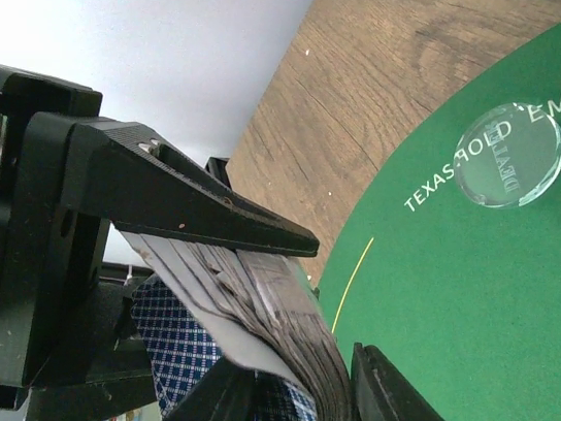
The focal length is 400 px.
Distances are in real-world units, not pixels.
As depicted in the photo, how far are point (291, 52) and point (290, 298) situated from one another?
458 millimetres

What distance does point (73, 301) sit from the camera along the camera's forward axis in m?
0.137

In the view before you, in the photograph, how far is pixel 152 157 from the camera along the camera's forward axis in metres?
0.108

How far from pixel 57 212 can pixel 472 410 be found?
224 millimetres

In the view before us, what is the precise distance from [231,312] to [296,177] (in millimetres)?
344

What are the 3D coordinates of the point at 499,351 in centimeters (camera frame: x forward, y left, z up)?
(20.7, -11.8, -7.5)

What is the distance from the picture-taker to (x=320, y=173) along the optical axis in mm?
390

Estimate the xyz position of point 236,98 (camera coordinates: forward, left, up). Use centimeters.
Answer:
(61.5, 6.6, 16.9)

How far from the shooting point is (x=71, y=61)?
1.724 feet

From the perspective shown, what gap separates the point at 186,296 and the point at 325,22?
428 millimetres

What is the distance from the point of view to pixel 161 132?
62.2 cm

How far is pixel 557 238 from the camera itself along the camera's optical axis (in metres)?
0.196

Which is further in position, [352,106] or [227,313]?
[352,106]

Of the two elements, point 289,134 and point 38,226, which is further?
point 289,134

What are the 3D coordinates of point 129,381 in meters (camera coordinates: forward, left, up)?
(0.116, 0.044, -0.050)

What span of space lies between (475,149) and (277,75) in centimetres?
33.0

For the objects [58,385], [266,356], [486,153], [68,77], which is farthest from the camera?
[68,77]

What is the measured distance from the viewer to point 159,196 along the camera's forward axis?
0.338 ft

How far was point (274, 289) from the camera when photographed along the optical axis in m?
0.098

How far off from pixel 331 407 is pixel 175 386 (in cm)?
4.5

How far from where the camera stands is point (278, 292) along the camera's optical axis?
9.7 centimetres

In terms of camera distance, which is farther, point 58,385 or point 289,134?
point 289,134

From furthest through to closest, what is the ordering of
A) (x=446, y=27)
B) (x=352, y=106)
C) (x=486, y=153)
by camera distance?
(x=352, y=106)
(x=446, y=27)
(x=486, y=153)
